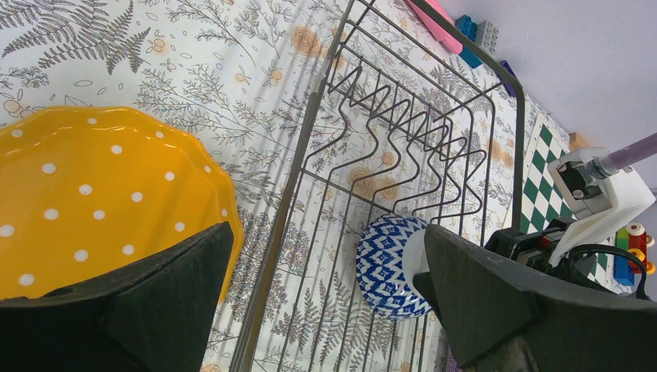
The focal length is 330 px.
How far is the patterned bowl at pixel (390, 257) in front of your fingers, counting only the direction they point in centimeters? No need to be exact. 8 centimetres
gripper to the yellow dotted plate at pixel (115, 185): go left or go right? left
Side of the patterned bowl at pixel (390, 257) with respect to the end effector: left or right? right
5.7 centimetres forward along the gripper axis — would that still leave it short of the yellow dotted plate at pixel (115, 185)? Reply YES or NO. YES
